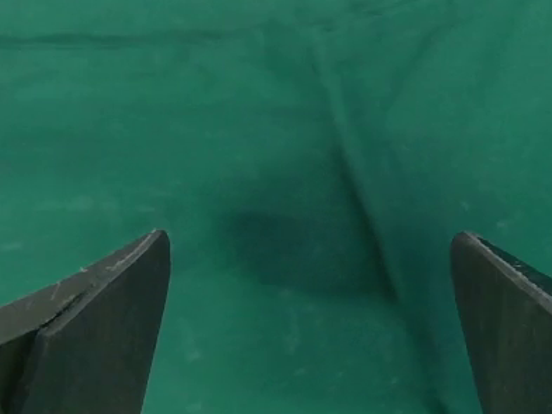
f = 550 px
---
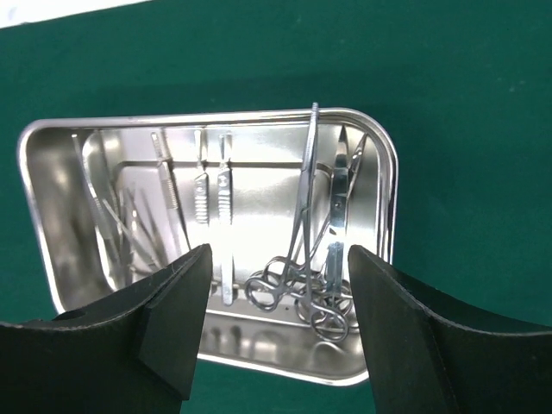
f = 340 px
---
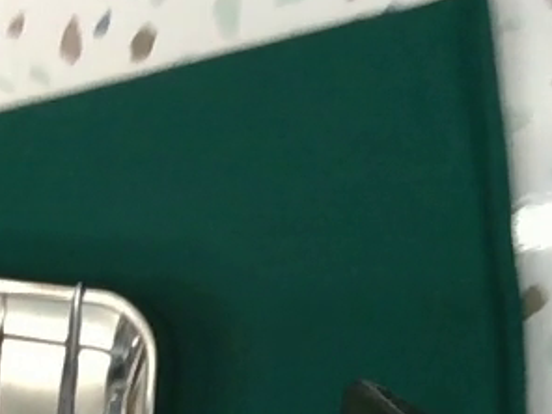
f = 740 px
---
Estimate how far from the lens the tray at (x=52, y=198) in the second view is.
The camera is 0.243 m from the tray at (x=52, y=198) in the second view.
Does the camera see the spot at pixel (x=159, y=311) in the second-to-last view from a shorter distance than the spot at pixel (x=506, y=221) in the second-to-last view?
yes
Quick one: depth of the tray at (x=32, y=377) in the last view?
0.371 m or so.
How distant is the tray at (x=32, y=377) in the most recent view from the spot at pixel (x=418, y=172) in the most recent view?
That's roughly 0.219 m.
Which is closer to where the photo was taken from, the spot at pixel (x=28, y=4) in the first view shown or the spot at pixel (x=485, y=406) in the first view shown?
The spot at pixel (x=485, y=406) in the first view shown, by the look of it.
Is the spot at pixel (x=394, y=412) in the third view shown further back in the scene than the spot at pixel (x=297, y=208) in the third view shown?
no
